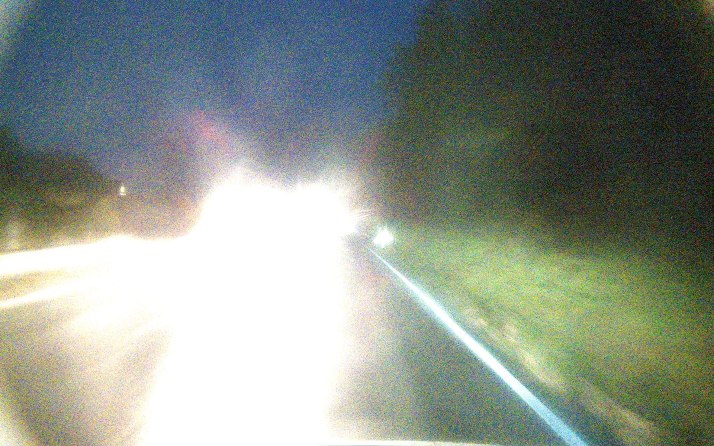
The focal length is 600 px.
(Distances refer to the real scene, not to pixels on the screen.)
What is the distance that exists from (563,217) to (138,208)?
14.6 meters

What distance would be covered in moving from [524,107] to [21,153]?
231ft

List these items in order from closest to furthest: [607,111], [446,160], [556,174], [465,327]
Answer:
[465,327]
[607,111]
[556,174]
[446,160]

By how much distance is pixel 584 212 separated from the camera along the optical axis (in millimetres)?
13767

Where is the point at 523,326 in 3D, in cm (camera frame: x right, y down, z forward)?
(225, 143, 844)

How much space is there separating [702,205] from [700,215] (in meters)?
0.39

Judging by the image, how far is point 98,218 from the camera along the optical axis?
1803cm

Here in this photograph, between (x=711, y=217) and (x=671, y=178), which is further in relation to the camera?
(x=671, y=178)

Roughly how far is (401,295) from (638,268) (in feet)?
15.2

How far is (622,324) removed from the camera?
24.9 ft

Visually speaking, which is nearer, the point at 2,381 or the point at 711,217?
the point at 2,381

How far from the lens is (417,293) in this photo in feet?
42.1

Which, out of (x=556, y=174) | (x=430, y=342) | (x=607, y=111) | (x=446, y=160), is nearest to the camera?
(x=430, y=342)

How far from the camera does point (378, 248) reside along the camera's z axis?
32085mm

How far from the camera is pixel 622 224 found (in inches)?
458

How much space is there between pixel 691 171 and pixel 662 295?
4557 mm

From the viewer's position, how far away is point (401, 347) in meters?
7.34

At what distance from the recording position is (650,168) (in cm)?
1263

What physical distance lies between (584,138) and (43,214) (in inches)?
533

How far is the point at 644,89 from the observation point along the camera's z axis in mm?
11909

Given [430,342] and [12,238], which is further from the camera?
[12,238]

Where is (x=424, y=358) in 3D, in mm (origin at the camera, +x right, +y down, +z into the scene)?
(716, 1535, 6942)

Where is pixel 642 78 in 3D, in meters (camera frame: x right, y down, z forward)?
(5.73, -2.75, 12.33)
